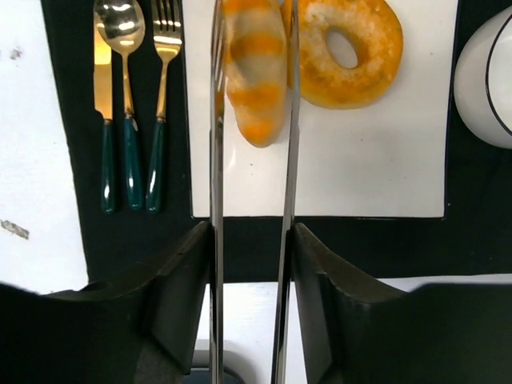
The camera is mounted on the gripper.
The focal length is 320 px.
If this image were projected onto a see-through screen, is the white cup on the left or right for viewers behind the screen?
left

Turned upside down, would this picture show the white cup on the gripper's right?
no

